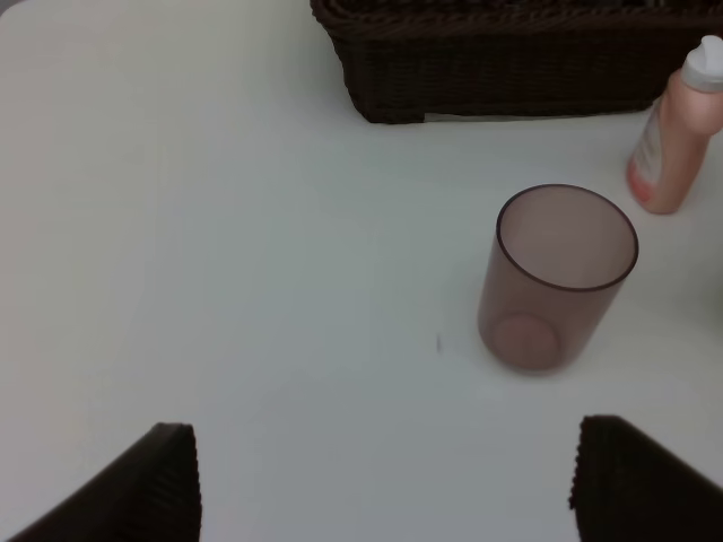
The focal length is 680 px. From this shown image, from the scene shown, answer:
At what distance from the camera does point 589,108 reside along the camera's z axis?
53.0 cm

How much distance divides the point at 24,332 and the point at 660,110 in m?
0.42

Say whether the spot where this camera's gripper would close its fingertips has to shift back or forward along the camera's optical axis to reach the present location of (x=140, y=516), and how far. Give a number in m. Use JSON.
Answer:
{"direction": "back", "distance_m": 0.029}

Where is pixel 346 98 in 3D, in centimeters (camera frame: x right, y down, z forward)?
(-1.7, -14.1, 54.5)

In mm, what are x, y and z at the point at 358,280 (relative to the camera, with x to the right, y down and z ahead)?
(-6, 3, 442)

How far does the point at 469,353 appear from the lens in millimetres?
412

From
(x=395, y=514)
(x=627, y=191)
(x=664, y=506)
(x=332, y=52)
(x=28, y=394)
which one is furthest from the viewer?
(x=332, y=52)

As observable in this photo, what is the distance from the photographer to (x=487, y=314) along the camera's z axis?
1.268 feet

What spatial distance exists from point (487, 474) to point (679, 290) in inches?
7.12

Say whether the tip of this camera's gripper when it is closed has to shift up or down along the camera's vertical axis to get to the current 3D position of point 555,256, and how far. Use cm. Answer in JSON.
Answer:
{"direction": "up", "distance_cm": 4.1}

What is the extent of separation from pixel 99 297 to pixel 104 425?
0.288 feet

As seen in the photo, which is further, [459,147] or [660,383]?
[459,147]

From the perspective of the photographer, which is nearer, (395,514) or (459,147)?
(395,514)

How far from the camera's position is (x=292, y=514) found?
0.35 metres

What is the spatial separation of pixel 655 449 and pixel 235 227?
39.1 centimetres

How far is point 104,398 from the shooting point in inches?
15.42

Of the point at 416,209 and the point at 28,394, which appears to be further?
the point at 416,209

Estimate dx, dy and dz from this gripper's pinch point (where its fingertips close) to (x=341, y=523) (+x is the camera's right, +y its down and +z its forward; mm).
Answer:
(-17, 96, 228)

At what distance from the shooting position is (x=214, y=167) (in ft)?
1.64

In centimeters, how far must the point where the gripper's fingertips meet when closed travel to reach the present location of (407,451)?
26.1

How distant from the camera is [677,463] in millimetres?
101

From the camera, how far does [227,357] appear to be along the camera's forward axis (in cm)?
40.8

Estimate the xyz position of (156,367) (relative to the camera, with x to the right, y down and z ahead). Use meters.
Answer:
(-0.124, 0.054, 0.403)

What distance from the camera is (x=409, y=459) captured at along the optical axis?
14.67 inches

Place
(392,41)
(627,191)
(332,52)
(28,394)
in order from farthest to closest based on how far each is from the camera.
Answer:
(332,52) → (627,191) → (392,41) → (28,394)

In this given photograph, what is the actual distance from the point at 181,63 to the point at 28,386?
0.30m

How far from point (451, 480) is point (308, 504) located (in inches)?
2.99
